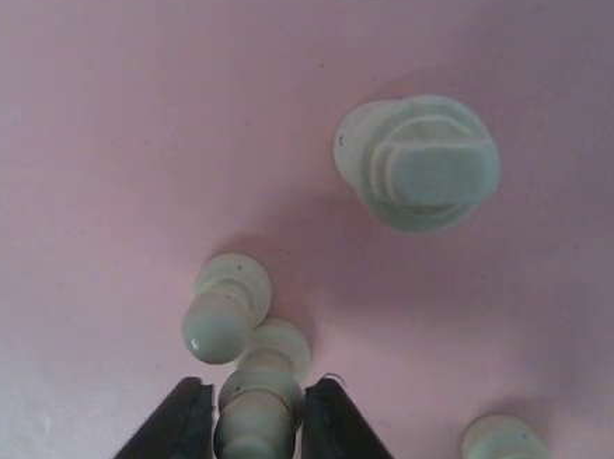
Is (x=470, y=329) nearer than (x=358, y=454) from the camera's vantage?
No

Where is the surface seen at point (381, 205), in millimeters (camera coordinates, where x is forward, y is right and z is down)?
(63, 8, -3)

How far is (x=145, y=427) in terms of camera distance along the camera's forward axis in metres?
0.071

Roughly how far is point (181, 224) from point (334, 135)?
0.036 metres

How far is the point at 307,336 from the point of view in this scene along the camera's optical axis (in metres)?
0.117

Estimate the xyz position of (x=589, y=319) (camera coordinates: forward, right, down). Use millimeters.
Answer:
(116, 56, 18)

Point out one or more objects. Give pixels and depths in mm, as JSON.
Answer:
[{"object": "tray", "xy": [89, 90], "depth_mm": 107}]

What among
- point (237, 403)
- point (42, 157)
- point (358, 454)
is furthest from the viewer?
point (42, 157)

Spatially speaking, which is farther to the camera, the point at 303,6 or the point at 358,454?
the point at 303,6

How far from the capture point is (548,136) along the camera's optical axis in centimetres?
10.9

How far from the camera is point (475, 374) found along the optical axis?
0.387 feet

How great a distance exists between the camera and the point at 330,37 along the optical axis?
105 mm

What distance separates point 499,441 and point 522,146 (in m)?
0.058

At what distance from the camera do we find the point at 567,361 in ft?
0.385

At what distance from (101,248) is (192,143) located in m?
0.030

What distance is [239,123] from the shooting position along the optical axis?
10.9 centimetres

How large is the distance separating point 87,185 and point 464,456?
0.098 m

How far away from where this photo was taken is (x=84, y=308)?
11.6 cm
